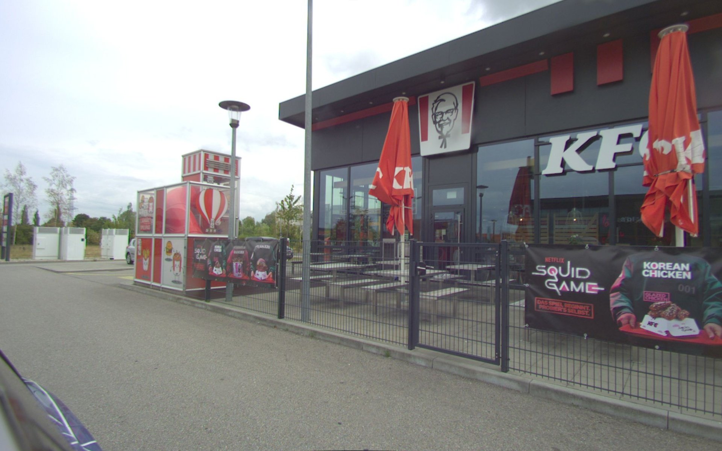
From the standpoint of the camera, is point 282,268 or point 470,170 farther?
point 470,170

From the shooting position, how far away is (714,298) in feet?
8.94

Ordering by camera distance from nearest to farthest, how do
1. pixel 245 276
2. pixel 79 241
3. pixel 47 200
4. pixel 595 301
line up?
pixel 245 276, pixel 595 301, pixel 79 241, pixel 47 200

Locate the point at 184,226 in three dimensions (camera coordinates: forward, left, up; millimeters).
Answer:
(8299, 3776, -37)

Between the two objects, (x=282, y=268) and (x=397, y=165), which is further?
(x=397, y=165)

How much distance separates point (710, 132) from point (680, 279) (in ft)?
11.1

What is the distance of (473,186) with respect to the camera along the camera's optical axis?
437 inches

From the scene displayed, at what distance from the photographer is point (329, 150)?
589 inches

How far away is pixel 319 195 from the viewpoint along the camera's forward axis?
1548cm

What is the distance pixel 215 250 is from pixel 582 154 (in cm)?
903

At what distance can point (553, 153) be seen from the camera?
31.2 feet

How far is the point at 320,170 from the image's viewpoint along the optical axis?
606 inches

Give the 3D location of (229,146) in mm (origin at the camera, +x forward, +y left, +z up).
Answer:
(7624, 2555, 1542)

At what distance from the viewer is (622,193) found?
872 cm

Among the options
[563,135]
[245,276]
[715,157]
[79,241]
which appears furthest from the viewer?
[79,241]

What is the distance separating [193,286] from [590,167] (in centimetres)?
972

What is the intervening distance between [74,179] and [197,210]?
44.4 m

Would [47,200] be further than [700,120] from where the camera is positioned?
Yes

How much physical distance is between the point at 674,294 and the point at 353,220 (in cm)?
3397

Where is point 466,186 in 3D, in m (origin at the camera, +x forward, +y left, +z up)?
(11.16, -3.30, 1.07)

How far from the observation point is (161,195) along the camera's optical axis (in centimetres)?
934

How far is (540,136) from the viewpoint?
9.89 meters

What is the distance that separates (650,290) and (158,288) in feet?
31.6
